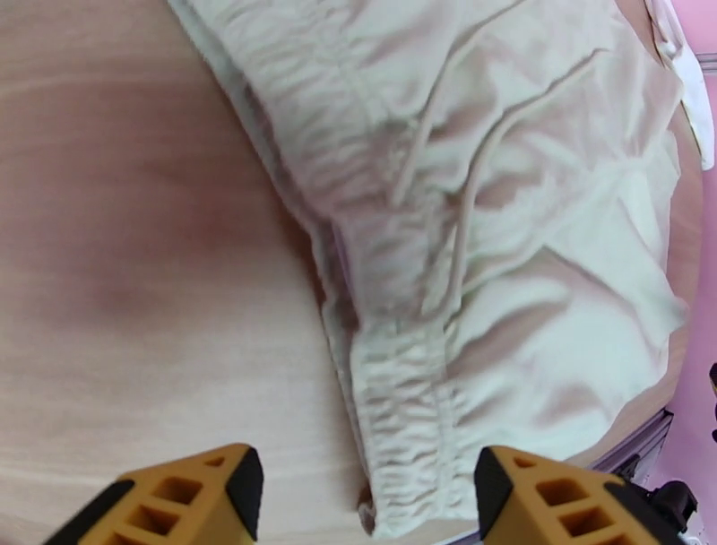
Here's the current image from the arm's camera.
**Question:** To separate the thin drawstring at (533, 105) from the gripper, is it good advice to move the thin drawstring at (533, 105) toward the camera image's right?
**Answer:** yes

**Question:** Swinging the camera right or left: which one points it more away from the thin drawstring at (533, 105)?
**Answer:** left

